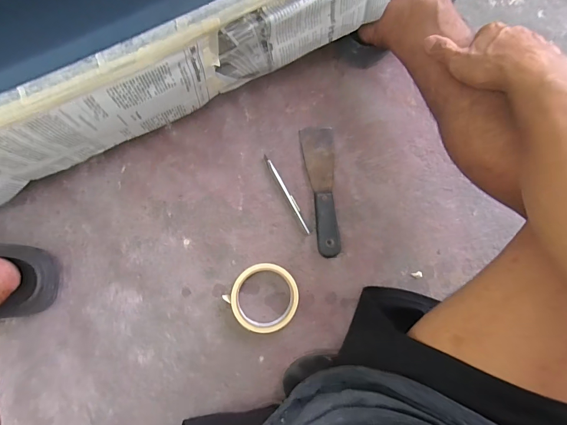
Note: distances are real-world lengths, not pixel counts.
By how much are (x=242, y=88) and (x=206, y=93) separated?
92 mm

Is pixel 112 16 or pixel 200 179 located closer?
pixel 112 16

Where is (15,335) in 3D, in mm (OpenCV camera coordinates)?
(-356, 163, 454)

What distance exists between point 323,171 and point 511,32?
271 millimetres

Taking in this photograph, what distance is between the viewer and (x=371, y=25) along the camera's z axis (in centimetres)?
48.7

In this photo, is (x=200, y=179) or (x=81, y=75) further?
(x=200, y=179)

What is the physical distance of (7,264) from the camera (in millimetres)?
425

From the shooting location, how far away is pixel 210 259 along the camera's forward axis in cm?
49.3

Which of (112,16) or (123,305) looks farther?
(123,305)

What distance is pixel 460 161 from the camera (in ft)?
1.364

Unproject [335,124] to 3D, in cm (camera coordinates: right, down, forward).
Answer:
(8.0, -13.7, 53.2)

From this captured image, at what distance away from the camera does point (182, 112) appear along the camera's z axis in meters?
0.460

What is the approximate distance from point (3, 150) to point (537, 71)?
513 mm

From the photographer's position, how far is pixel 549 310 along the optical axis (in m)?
0.295

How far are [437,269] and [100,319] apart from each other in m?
0.489

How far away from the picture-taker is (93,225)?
479 millimetres

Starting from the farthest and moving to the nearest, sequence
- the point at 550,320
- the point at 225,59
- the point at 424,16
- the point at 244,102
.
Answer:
the point at 244,102, the point at 424,16, the point at 225,59, the point at 550,320

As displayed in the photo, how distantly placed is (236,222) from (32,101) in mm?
274

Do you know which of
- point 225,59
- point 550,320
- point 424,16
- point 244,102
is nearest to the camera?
point 550,320

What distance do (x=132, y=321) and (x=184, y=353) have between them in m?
0.085

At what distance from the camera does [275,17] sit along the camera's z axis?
0.375 meters

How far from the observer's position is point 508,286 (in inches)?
12.89

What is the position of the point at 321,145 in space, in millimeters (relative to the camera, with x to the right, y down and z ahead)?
(58, -102, 522)
